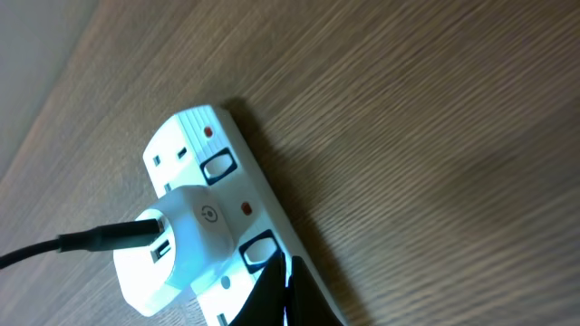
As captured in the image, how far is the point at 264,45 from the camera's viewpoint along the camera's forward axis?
0.187 metres

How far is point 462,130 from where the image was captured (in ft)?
0.417

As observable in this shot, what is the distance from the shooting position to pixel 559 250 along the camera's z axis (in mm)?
108

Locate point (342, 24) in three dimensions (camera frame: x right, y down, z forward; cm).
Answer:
(3.0, -7.5, 16.0)

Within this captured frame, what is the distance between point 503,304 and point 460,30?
4.59 inches

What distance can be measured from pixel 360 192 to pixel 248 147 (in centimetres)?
7.7

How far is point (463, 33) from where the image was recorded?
0.424ft

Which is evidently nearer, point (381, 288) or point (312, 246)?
point (381, 288)

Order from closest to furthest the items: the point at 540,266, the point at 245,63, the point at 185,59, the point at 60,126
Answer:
1. the point at 540,266
2. the point at 245,63
3. the point at 185,59
4. the point at 60,126

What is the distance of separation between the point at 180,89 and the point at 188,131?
2.40 inches

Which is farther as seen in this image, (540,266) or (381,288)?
(381,288)

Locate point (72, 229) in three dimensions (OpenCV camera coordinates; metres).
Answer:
(-0.221, 0.070, 0.299)

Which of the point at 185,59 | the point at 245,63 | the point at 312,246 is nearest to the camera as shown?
the point at 312,246

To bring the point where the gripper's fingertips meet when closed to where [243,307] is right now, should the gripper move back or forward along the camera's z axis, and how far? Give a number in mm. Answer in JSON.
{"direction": "back", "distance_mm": 33}

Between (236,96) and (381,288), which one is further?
(236,96)

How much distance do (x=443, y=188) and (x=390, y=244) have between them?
0.116 feet

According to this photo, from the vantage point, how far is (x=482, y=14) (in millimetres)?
126

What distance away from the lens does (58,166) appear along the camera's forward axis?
12.79 inches

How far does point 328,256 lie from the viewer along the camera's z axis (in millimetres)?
155

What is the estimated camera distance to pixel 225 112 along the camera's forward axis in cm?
19.0

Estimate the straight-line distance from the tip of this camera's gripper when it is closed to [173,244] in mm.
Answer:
62

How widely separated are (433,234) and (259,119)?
11.5cm

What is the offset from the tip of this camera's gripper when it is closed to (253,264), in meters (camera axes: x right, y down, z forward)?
(-0.017, 0.018, 0.055)

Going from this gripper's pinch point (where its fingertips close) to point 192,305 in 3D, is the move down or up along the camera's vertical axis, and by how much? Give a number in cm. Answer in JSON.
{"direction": "down", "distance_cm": 6.5}

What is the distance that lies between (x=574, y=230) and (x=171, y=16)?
27.8 cm

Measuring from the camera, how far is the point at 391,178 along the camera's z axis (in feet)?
0.462

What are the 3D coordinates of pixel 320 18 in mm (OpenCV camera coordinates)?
(19, -82, 167)
